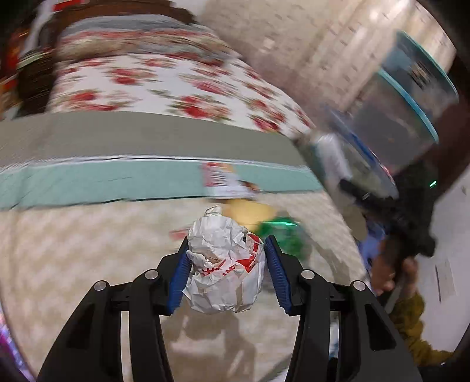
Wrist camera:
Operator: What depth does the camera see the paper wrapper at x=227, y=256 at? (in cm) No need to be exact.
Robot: 10 centimeters
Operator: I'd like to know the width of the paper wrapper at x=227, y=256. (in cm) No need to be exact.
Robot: 4 centimeters
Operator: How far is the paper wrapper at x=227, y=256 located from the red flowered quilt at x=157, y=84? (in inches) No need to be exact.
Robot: 31 inches
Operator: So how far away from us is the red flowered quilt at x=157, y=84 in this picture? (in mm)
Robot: 600 millimeters
